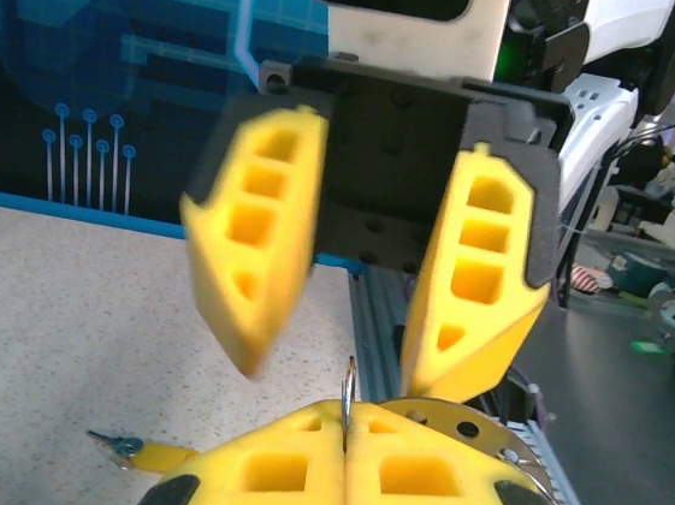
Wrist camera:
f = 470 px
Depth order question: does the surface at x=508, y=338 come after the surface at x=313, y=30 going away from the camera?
nope
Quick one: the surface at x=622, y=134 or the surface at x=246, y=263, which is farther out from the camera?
the surface at x=622, y=134
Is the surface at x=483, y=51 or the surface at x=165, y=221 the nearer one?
That would be the surface at x=483, y=51.
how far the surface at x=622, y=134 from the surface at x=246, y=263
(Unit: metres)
Estimated: 0.429m.
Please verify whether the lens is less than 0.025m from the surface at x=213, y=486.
nope
